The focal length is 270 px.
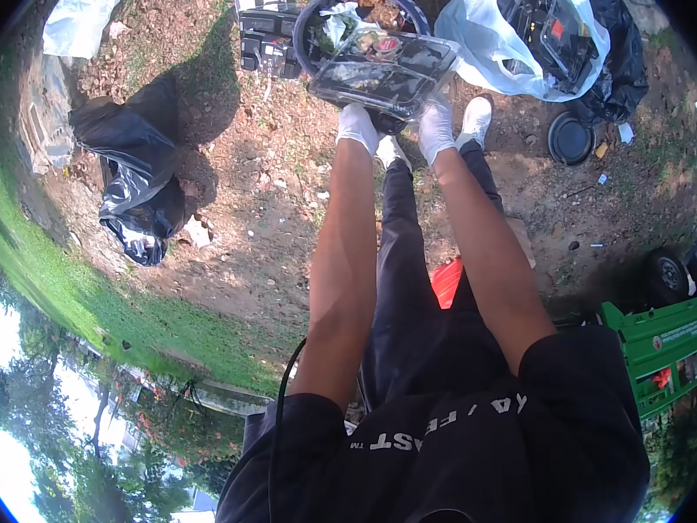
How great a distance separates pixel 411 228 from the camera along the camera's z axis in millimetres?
737

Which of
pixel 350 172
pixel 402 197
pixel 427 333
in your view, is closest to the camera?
pixel 350 172

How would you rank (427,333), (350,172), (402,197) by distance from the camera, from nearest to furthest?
1. (350,172)
2. (427,333)
3. (402,197)

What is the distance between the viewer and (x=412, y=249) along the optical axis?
0.682 m

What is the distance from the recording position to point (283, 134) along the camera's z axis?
1.116 metres

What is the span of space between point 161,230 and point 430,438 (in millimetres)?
1534

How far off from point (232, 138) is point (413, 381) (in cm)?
131.9

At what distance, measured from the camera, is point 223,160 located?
4.160 feet

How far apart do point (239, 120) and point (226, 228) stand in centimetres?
81.8

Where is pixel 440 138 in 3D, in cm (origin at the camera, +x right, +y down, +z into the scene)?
(14.6, -19.5, 37.4)

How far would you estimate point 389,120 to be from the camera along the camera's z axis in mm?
411

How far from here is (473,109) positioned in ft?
2.737

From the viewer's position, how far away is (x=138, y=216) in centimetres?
109.8

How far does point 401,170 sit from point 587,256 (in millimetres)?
1445

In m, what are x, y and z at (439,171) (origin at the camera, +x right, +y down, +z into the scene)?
(0.144, -0.143, 0.389)

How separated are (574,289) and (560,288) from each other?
15.4 centimetres

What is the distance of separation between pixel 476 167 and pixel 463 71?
0.401 metres

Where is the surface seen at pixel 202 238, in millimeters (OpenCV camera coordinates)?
(-1096, -181, 1792)

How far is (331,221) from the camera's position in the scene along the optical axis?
13.87 inches

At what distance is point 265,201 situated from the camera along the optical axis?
4.783 ft

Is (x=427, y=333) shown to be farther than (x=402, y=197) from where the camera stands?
No
